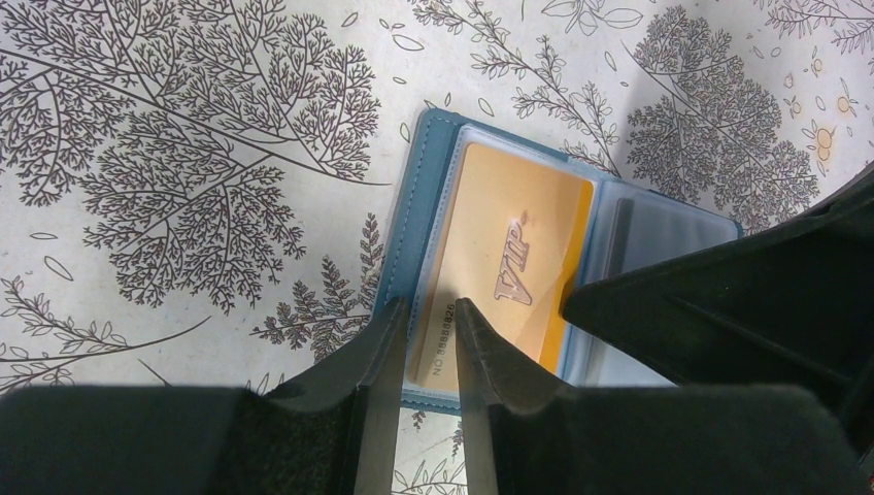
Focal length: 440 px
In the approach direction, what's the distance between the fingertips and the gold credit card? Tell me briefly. Still 27 mm.
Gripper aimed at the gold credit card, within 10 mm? no
